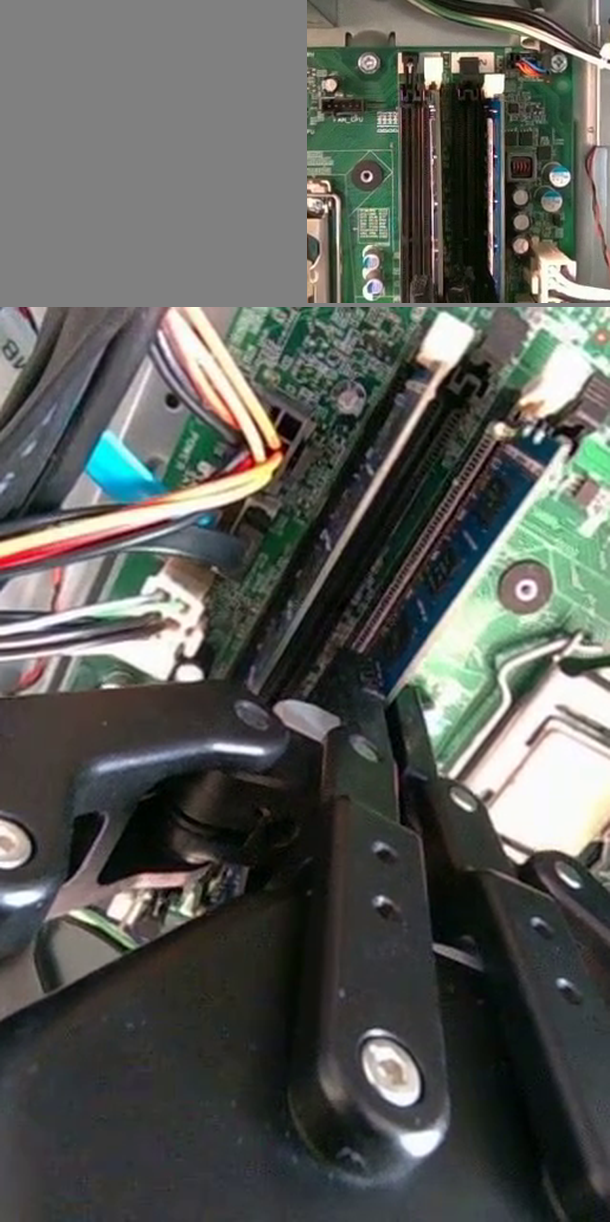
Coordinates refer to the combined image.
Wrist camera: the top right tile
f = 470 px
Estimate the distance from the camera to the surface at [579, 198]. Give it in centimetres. Roughly 19.9 centimetres from the viewpoint.
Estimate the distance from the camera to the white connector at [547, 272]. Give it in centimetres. Roughly 17.0 centimetres from the viewpoint.
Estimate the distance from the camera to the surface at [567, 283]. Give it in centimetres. Roughly 16.4 centimetres from the viewpoint.
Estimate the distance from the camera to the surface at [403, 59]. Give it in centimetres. Roughly 17.5 centimetres from the viewpoint.
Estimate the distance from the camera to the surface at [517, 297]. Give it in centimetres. Roughly 18.6 centimetres from the viewpoint.
